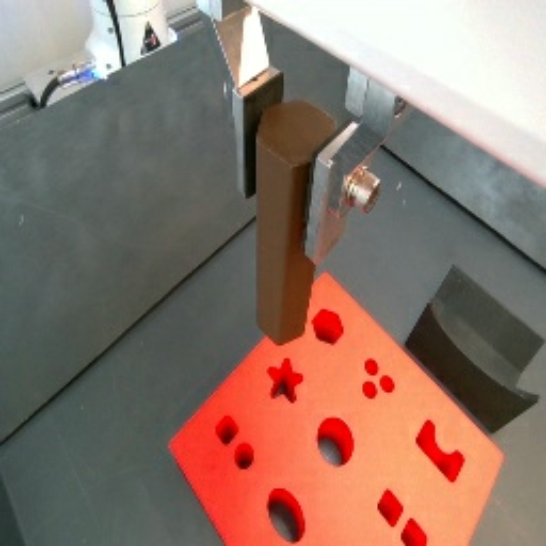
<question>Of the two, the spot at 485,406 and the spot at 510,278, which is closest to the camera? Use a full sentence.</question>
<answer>In the comparison between the spot at 485,406 and the spot at 510,278, the closer to the camera is the spot at 485,406.</answer>
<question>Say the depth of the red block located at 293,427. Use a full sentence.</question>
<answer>The red block located at 293,427 appears at a camera distance of 0.322 m.</answer>
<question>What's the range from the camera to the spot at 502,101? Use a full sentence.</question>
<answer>From where the picture was taken, the spot at 502,101 is about 0.061 m away.</answer>
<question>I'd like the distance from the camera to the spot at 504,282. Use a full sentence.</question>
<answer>Measured from the camera, the spot at 504,282 is 0.474 m away.</answer>
